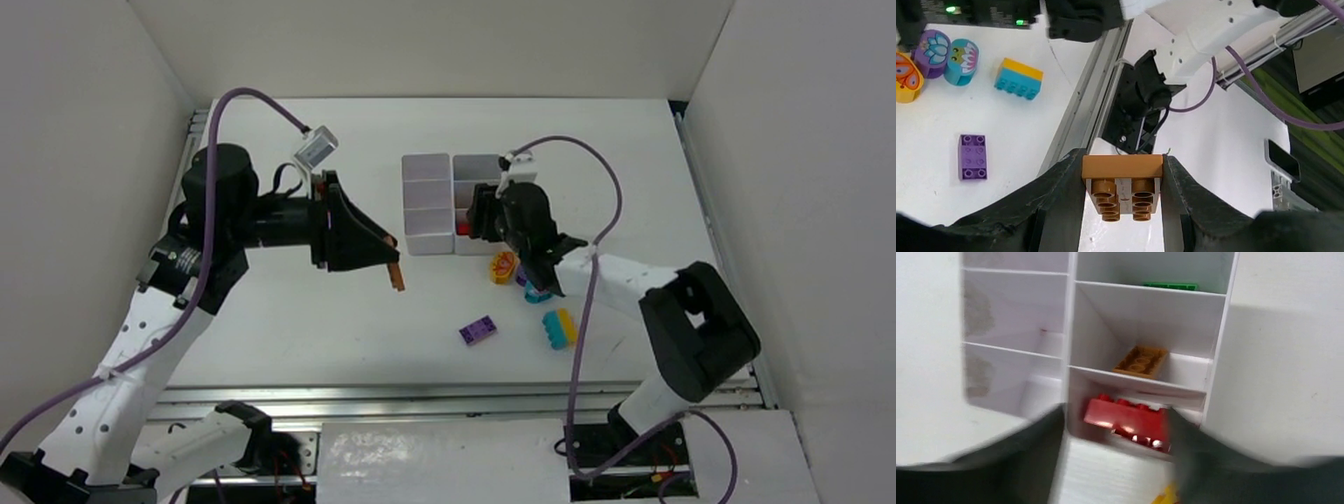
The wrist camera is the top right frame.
In the left-right direction, the orange-brown brick at [1124, 185] is displaced from the claw by 1 millimetre right.
The horizontal offset in the image from the tool tip to the purple flower-printed brick at [933, 52] is 272 millimetres left.
In this image, the teal printed brick at [960, 63] sits on the gripper's left.
